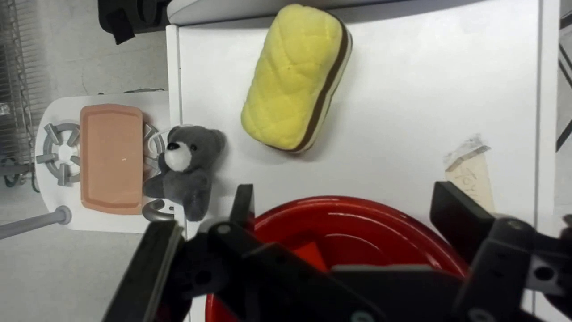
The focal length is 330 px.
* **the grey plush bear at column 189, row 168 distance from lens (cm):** 21.6
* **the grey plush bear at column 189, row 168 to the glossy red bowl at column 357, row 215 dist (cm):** 11.1
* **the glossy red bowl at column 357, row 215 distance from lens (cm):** 18.9
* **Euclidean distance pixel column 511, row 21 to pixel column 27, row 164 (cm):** 136.7
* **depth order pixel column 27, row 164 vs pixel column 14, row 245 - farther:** pixel column 14, row 245
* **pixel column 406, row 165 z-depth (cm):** 22.0
